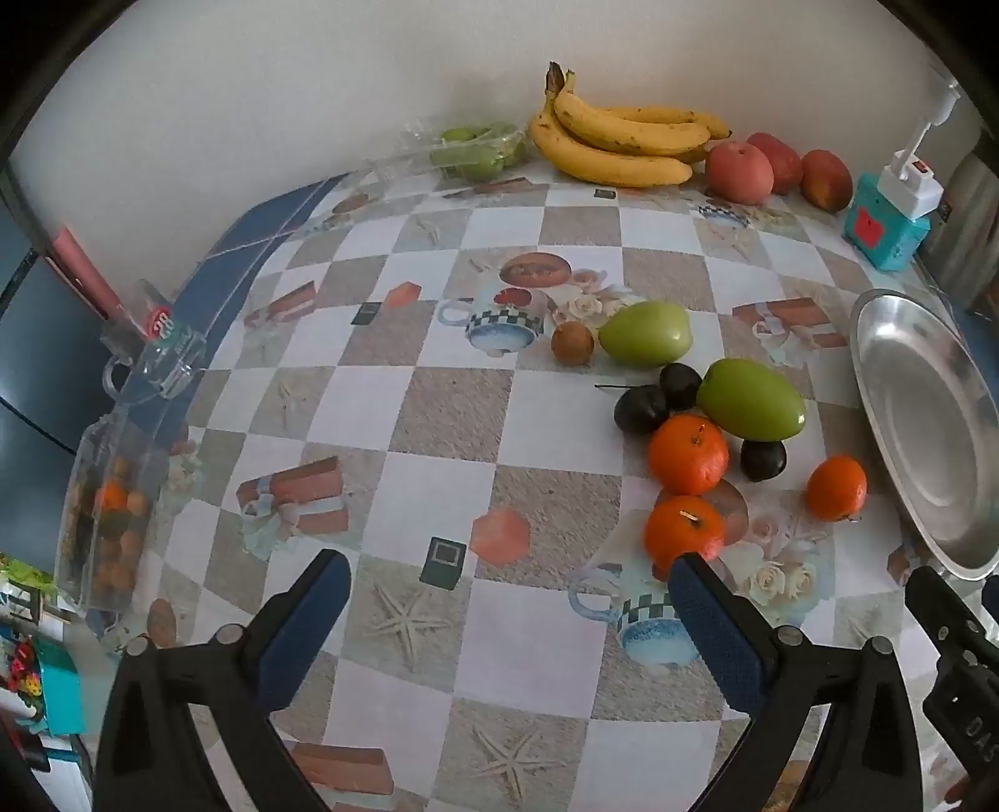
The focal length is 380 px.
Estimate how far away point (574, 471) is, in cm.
19.7
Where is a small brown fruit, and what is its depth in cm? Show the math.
Pixel: (570, 339)
Edge pixels: (572, 321), (572, 365)
Apparent size = 365 − 321 = 44 px
Physical size ≈ 2.6 cm
Depth = focal length × physical size / apparent size = 380 × 2.6 / 44 = 22.5 cm
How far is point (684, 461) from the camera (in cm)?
15.9
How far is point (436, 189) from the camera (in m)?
0.356
